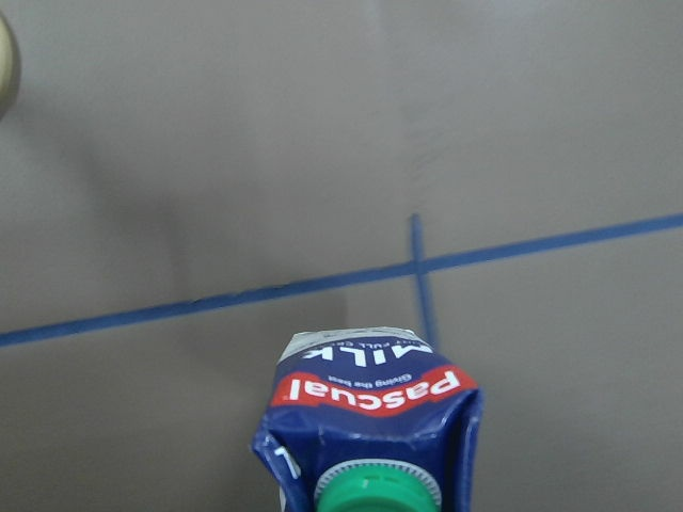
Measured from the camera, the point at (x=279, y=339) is 14 in away.
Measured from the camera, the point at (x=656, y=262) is 14 in away.
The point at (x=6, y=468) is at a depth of 14 in.
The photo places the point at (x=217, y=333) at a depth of 14 in.
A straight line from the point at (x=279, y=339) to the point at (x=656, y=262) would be 11 in long.
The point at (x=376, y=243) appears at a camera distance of 14 in.
